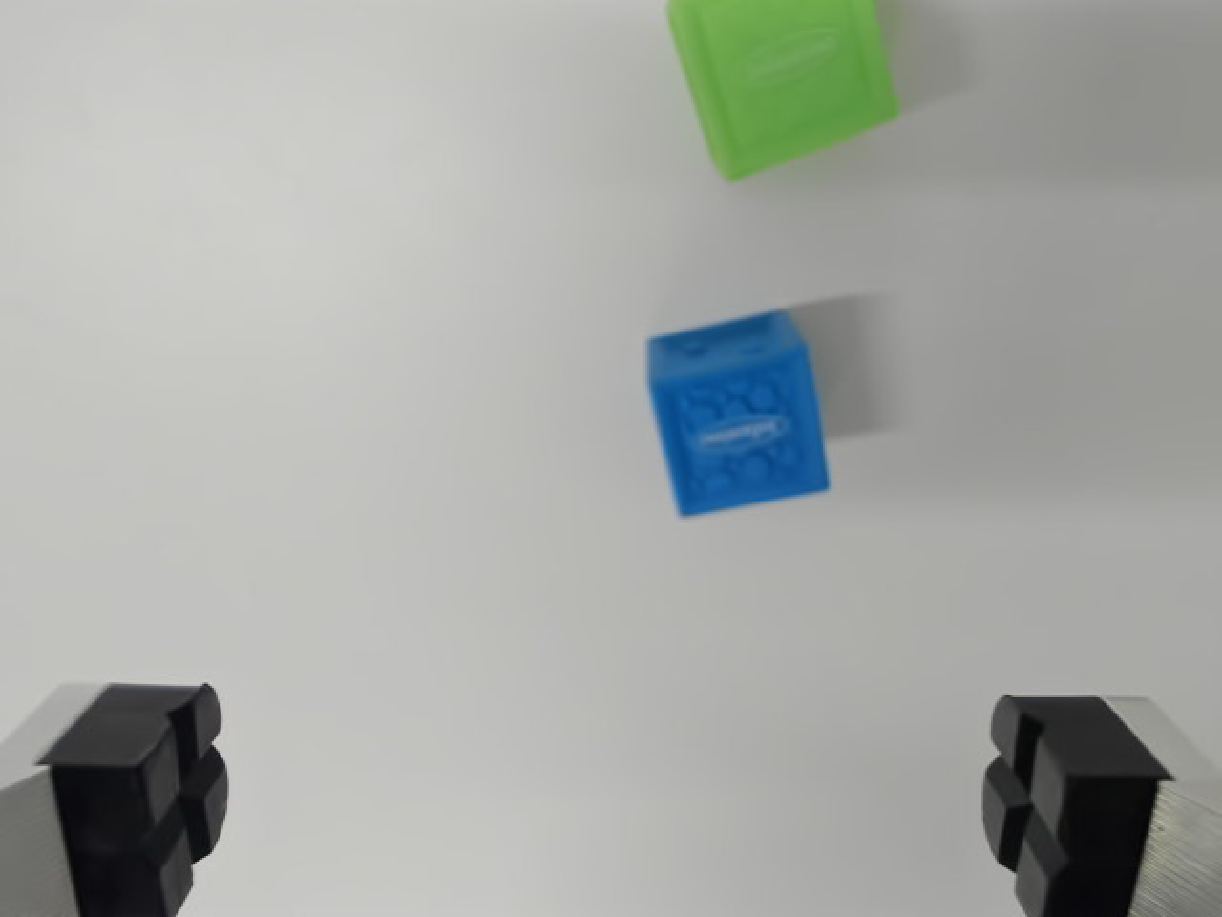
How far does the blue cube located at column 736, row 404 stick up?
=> Its top is 5.1 centimeters up.
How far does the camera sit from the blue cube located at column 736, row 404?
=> The depth is 32.3 centimeters.
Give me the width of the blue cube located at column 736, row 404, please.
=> My estimate is 5.3 centimeters.
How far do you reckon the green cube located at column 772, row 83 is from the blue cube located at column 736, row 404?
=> They're about 10.0 centimeters apart.
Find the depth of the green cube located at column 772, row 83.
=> Close to 28.4 centimeters.
